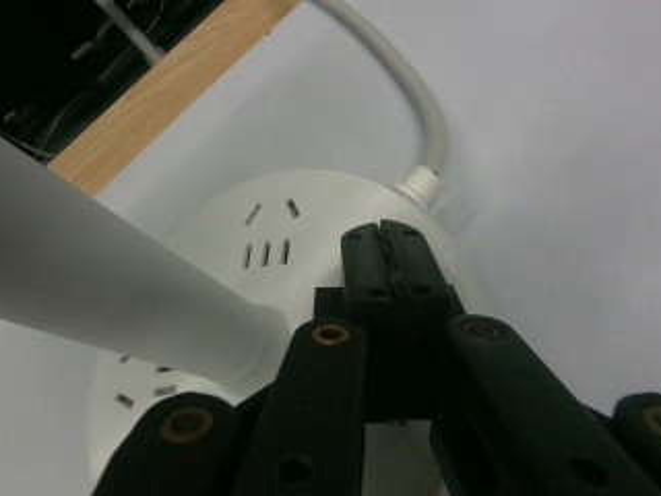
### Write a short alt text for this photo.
A black gripper is held over a round white power strip with a thick stem and a pale cable.

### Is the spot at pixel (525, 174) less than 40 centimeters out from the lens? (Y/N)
Y

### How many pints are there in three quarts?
There are six pints in three quarts.

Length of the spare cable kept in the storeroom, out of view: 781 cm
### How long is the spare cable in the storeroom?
The spare cable in the storeroom is 781 cm long.

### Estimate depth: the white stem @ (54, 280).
6.5 centimeters

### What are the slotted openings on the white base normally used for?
Plugging in electrical devices

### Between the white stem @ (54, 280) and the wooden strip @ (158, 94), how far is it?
25.2 centimeters

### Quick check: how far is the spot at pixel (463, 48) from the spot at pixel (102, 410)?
17.8 centimeters

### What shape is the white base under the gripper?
The white base is round, like a disc.

